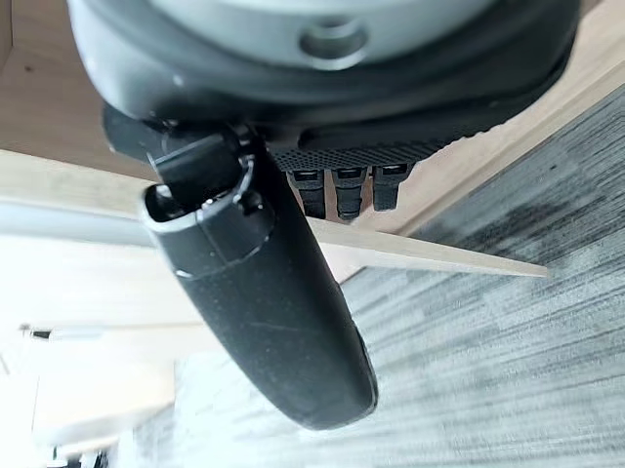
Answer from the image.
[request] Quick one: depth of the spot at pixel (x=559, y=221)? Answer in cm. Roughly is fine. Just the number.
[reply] 52
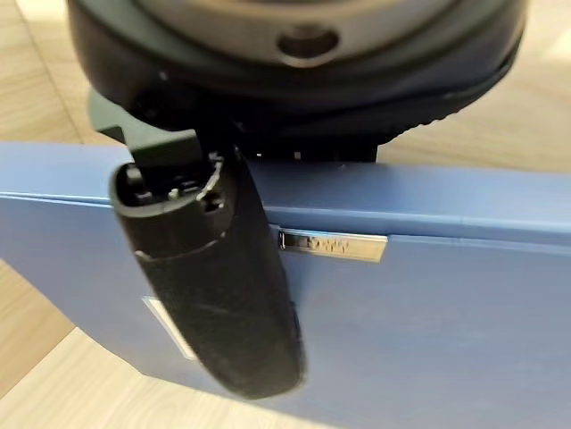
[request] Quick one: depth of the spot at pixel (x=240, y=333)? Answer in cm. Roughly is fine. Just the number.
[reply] 7
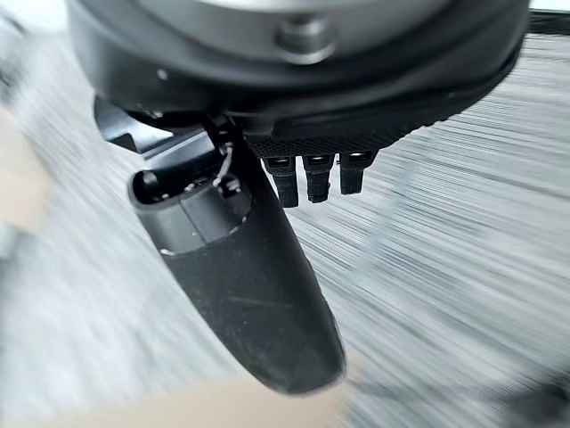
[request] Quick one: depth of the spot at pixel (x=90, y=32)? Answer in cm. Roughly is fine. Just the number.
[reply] 4
